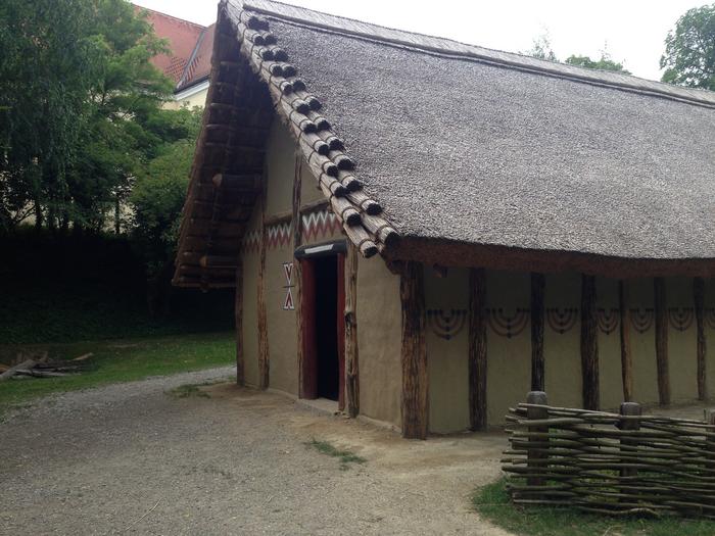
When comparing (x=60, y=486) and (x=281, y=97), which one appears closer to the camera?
(x=60, y=486)

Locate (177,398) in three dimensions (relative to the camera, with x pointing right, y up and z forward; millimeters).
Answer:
(-2812, -2039, 11031)

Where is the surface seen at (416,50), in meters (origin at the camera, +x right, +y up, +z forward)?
(0.95, 3.51, 11.42)

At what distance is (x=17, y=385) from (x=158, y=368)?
10.1ft

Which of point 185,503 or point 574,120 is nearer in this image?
point 185,503

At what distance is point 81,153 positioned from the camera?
2144 centimetres

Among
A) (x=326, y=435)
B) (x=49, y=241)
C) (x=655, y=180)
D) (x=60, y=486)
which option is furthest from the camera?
(x=49, y=241)

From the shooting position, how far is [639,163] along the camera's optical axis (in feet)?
33.2

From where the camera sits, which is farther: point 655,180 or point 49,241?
point 49,241

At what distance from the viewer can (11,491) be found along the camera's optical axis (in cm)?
605

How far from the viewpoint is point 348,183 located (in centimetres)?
675

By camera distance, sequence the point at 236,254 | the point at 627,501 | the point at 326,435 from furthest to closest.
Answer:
the point at 236,254 → the point at 326,435 → the point at 627,501

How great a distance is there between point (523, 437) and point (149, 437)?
462 cm

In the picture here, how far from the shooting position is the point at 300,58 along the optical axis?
910 cm

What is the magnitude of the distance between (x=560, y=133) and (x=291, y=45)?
3973 millimetres

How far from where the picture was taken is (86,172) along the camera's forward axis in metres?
21.5

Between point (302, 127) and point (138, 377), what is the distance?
8604mm

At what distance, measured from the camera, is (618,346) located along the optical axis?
30.1ft

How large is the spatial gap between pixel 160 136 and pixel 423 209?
1997 centimetres

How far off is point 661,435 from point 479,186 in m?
3.40

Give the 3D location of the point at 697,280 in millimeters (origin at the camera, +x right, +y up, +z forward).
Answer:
(4824, -174, 10047)

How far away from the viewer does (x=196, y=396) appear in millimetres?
11211

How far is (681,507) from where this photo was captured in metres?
4.96
